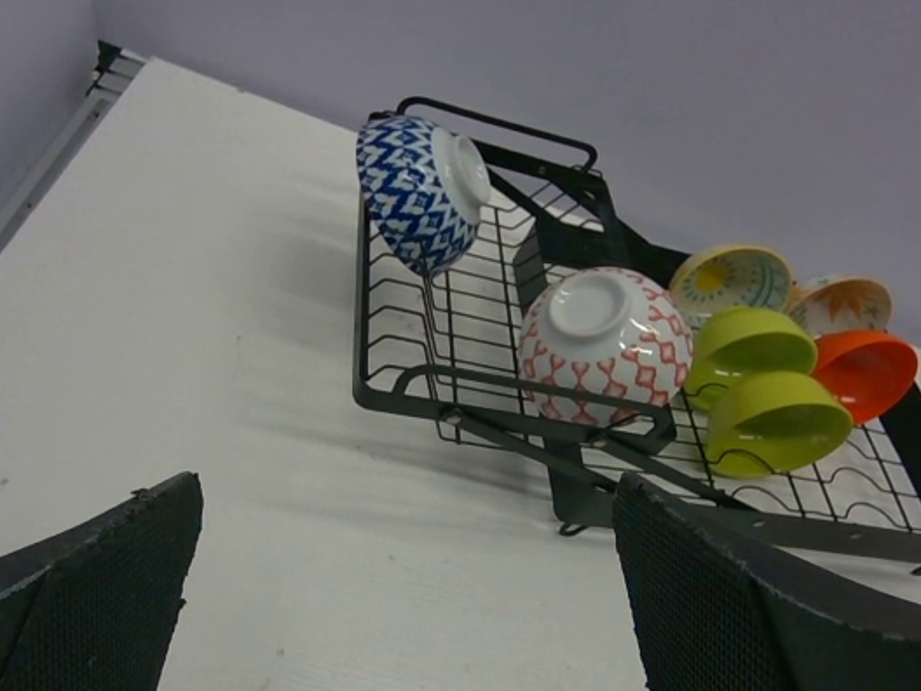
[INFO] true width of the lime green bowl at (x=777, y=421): 0.104 m
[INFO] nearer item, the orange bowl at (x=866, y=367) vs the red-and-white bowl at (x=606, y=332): The red-and-white bowl
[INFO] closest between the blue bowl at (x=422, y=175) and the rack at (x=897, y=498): The blue bowl
